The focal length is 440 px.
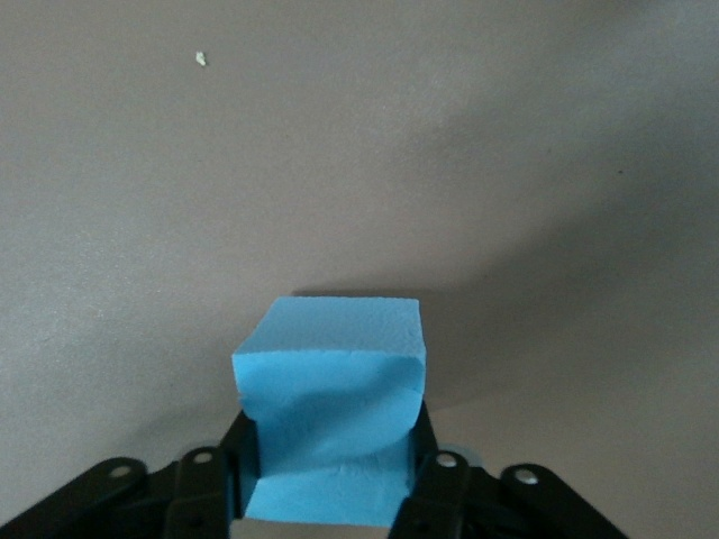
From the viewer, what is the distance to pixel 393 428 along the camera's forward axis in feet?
0.42

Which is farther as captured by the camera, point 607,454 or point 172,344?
point 607,454

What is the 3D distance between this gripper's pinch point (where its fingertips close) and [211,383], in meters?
0.06

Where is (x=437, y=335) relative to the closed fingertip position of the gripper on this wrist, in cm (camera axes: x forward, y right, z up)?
(2.9, 4.3, 3.5)

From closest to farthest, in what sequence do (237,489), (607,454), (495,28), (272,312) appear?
(237,489), (272,312), (495,28), (607,454)

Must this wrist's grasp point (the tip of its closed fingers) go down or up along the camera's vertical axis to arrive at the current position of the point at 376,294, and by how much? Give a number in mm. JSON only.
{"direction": "up", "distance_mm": 53}

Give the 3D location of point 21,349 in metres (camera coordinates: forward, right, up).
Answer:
(0.182, -0.144, -0.032)

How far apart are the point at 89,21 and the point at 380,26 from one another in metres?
0.12

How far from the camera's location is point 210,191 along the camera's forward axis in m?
0.18

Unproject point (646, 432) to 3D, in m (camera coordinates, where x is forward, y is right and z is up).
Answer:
(0.206, 0.135, -0.076)

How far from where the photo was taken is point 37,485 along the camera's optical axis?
0.619 ft

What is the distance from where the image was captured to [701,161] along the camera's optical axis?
7.58 inches

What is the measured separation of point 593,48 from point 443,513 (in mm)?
193

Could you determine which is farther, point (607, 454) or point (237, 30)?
point (607, 454)

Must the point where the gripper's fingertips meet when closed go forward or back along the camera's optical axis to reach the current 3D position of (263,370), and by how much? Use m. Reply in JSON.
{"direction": "back", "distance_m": 0.036}

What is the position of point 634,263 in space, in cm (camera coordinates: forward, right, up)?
(19.6, 12.3, 0.5)

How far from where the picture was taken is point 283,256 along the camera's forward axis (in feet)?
0.60

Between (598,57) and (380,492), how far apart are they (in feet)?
0.64

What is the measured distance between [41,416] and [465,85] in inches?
9.05

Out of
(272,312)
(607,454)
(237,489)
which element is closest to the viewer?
(237,489)

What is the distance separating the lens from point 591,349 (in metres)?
0.20

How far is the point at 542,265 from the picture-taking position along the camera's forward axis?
0.19 metres

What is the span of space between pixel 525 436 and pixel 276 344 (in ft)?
0.44

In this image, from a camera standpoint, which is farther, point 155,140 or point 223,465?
point 155,140

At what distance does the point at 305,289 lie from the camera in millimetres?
186

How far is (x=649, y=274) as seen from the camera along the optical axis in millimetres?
197
